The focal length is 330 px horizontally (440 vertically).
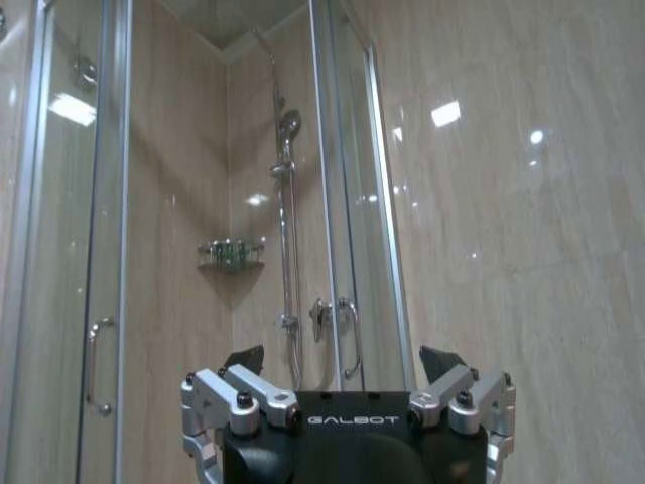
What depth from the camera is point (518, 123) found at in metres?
1.17

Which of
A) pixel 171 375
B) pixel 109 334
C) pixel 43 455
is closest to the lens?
pixel 109 334

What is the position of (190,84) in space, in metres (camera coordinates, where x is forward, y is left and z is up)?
(1.656, 0.689, 0.604)

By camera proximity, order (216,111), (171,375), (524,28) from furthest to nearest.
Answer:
(216,111)
(171,375)
(524,28)

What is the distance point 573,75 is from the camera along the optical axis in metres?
1.10

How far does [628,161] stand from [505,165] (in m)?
0.33

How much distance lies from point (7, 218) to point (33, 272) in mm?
136

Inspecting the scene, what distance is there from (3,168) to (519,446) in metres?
1.65

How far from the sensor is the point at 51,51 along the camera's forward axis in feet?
3.50

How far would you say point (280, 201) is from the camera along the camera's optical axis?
5.306 feet

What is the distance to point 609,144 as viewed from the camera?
1048 millimetres

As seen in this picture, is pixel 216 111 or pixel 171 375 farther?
pixel 216 111

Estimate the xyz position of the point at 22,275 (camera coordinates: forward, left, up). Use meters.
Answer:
(0.961, 0.898, -0.071)

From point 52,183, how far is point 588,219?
1.69m

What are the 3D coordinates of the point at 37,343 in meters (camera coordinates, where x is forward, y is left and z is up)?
(0.946, 0.841, -0.217)

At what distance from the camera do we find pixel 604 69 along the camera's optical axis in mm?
1069

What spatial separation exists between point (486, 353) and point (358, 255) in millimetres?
531

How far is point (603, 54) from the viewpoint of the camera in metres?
1.07

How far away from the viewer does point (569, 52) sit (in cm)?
111.4

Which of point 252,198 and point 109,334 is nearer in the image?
point 109,334

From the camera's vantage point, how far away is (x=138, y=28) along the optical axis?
54.55 inches

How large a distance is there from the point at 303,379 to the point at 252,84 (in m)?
1.19

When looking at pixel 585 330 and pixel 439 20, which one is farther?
pixel 439 20
